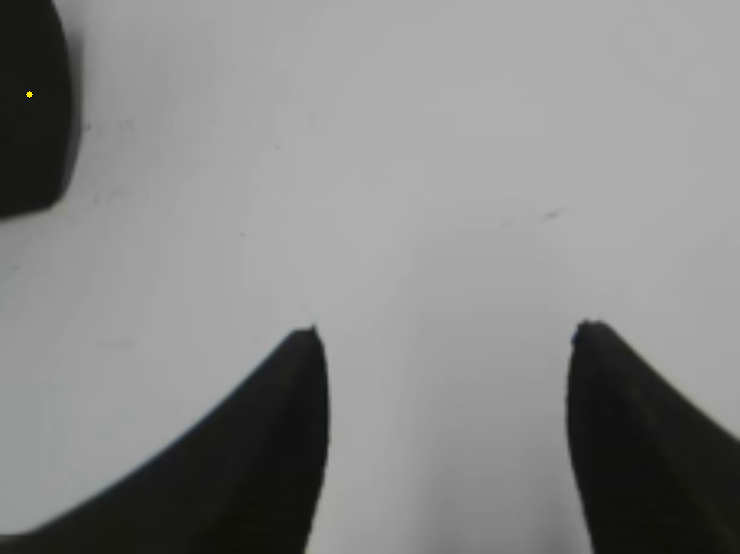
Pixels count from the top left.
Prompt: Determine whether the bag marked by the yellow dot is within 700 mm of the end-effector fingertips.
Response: Yes.

